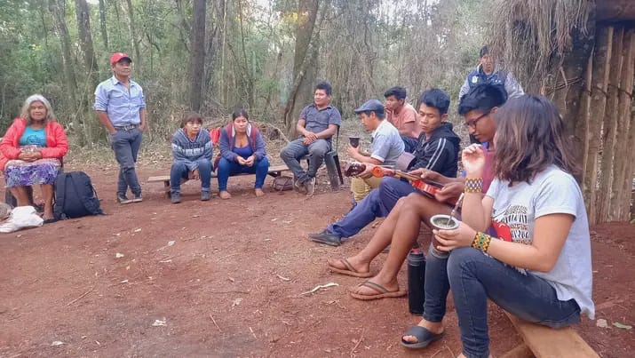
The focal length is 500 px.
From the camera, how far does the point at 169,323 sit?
3.02 metres

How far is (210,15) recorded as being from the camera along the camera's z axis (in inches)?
485

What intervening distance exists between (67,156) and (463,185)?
9388 millimetres

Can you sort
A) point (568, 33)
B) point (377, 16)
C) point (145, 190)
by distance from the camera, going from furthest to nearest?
1. point (377, 16)
2. point (145, 190)
3. point (568, 33)

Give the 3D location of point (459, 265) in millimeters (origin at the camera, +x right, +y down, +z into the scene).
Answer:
(592, 359, 2072)

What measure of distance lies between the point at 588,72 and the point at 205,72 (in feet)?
32.3

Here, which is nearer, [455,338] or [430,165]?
[455,338]

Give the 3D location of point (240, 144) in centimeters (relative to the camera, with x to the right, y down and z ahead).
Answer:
(-97, -44, 627)

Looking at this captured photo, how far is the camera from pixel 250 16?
13.3 m

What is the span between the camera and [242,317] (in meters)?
3.06

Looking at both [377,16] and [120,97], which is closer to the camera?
[120,97]

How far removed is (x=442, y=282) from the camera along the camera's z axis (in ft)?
7.97

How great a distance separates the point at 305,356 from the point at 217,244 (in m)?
1.88

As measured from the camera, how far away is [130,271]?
389cm

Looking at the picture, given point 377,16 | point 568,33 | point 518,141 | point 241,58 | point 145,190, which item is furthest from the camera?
point 241,58

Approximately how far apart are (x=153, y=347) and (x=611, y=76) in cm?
390

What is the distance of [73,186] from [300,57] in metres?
5.14

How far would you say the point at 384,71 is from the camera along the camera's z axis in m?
11.0

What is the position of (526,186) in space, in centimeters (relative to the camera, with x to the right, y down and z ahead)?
(86, 3, 205)

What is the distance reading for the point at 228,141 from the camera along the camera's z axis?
6223 millimetres

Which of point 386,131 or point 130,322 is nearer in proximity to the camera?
point 130,322

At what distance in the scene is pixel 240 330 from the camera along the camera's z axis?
292 cm

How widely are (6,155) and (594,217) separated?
231 inches
